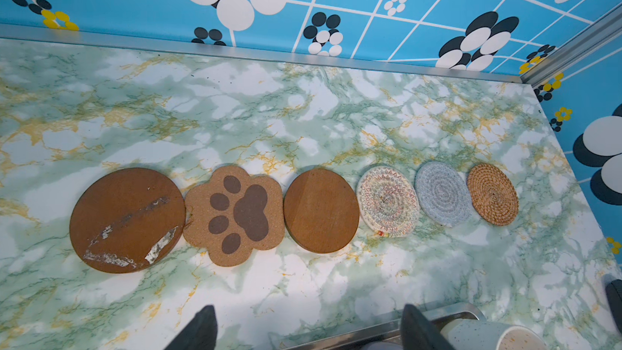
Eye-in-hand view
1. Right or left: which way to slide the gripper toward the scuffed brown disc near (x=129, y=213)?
Left, I think.
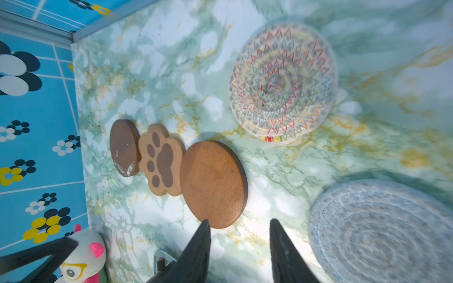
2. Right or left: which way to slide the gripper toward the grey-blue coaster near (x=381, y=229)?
Right, I think.
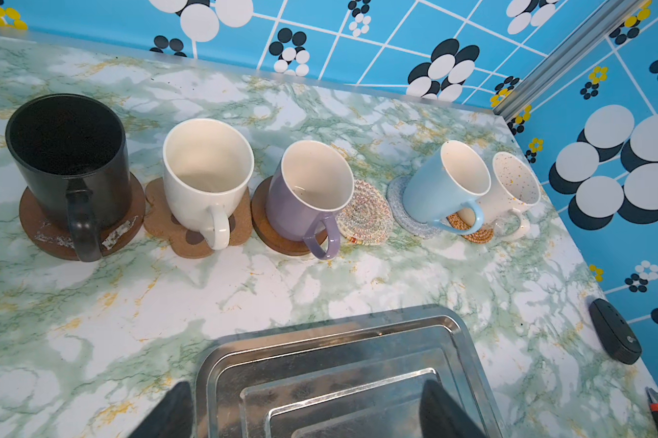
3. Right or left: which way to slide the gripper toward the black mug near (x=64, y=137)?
Left, I think.
